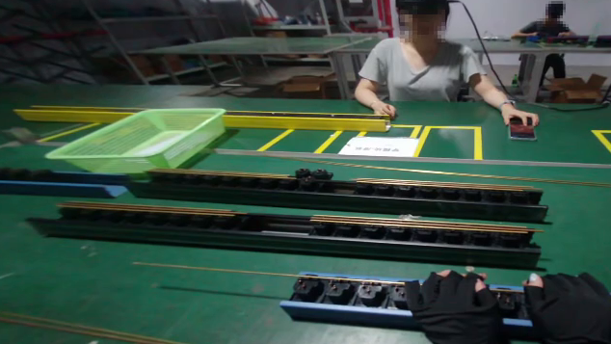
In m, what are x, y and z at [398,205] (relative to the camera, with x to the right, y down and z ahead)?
(0.170, 0.088, 0.570)

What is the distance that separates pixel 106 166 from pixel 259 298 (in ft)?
2.597

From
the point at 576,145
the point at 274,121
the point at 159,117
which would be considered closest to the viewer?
the point at 576,145

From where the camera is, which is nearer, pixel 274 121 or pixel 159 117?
pixel 274 121

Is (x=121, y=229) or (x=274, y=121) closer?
(x=121, y=229)

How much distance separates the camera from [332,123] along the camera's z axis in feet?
3.467

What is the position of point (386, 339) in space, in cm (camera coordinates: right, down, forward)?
(9.3, 28.0, 36.3)

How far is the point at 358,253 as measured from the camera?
1.647 ft

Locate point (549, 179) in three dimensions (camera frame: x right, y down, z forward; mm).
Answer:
(540, 21, 553)

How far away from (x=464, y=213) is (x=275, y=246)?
34.0 cm

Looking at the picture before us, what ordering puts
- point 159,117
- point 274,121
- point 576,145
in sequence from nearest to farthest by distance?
point 576,145
point 274,121
point 159,117

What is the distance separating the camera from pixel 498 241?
0.384 meters

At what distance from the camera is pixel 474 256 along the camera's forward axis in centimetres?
41.0

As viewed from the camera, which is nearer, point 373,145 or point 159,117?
point 373,145

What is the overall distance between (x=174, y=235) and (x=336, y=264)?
309 mm

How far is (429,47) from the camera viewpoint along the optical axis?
3.564ft

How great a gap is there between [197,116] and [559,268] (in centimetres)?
116.6

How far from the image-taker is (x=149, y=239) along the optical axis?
0.710m

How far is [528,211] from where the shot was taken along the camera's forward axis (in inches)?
17.40

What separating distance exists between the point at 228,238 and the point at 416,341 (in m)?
0.378

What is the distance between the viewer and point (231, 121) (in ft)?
3.788

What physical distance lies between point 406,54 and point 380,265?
1128 mm

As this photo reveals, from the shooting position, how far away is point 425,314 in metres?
0.314
